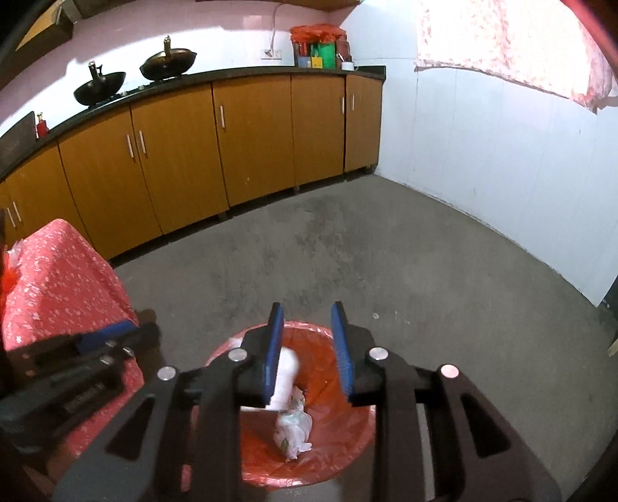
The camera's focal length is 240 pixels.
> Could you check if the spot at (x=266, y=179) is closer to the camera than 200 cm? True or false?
True.
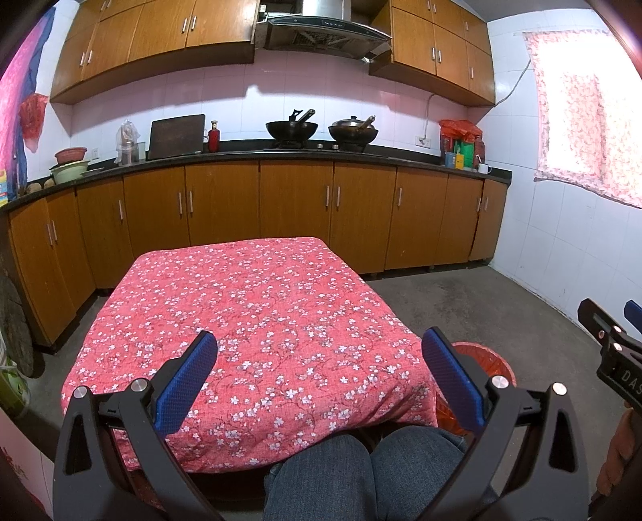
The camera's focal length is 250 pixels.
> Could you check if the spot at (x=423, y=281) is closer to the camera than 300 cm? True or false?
True.
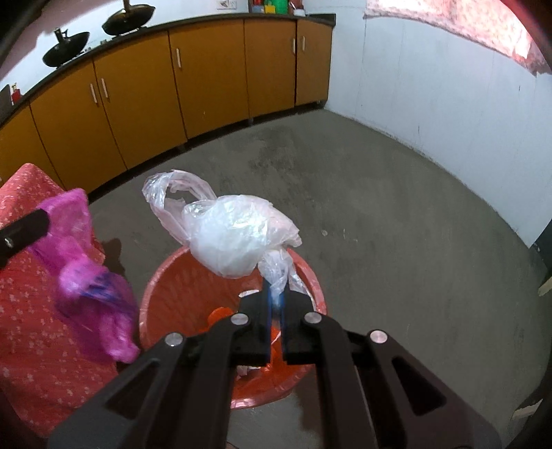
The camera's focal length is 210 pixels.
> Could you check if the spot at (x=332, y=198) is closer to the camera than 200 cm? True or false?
True.
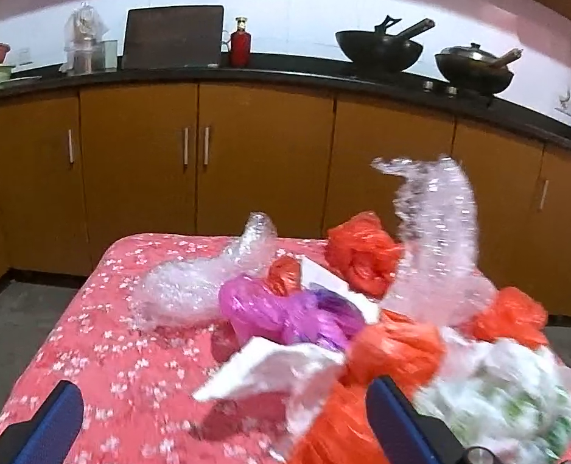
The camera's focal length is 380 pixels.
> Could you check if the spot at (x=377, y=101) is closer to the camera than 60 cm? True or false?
False.
